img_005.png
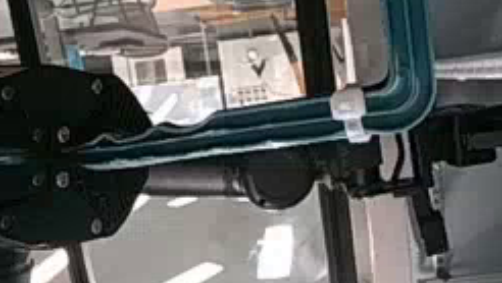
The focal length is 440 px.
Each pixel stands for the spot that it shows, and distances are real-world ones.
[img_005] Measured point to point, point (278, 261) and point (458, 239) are eleven inches apart.
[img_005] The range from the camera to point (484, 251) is twenty-three inches.
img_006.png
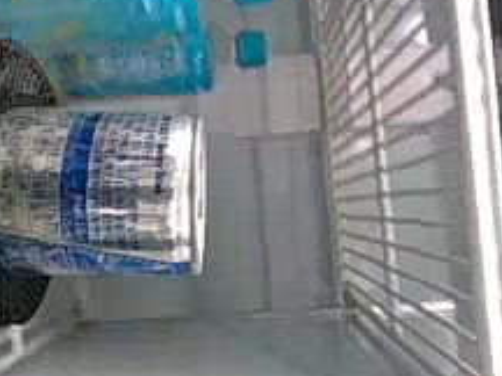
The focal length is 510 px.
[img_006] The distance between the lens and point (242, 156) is twenty-two inches.
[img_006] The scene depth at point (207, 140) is twenty-two inches.
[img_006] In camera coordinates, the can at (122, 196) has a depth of six inches.
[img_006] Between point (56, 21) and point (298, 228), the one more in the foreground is point (56, 21).
